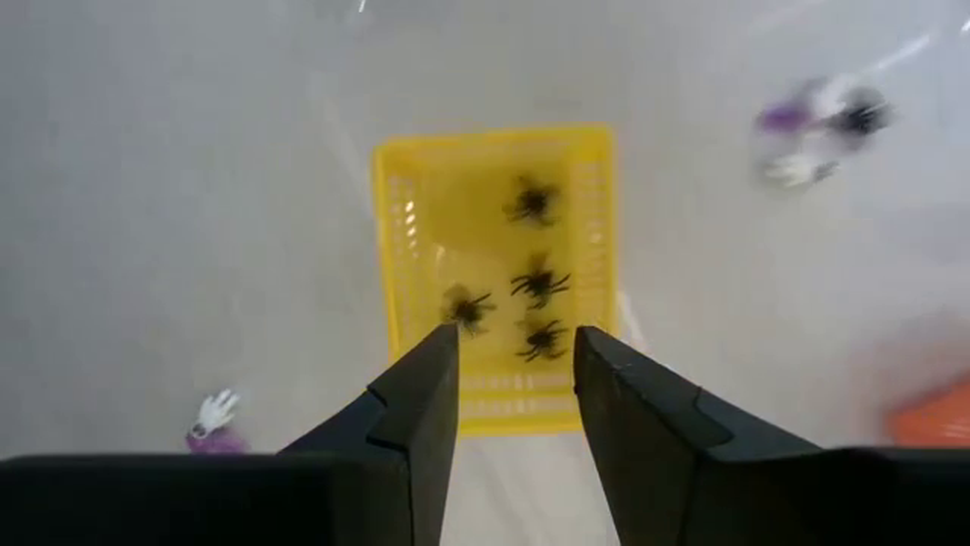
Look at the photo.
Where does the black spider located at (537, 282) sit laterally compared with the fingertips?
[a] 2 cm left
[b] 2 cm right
[b] 2 cm right
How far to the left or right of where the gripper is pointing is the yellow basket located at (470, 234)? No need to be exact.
2 cm left.
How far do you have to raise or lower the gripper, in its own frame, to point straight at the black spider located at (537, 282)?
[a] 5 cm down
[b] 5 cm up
[a] 5 cm down
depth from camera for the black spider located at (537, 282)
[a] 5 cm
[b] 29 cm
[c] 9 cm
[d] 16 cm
[b] 29 cm
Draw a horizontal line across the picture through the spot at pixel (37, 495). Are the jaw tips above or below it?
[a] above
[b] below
[a] above
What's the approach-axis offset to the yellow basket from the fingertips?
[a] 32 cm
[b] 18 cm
[b] 18 cm
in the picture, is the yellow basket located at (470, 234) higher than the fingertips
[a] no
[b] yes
[b] yes
